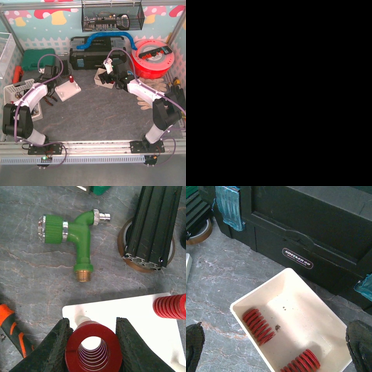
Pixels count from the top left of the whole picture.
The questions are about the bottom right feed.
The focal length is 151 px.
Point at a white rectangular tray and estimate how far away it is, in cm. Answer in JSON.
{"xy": [301, 310], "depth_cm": 26.6}
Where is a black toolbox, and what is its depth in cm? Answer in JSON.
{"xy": [320, 232], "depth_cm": 19.3}
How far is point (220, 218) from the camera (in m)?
0.29
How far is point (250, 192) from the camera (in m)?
0.20
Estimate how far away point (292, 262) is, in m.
0.28
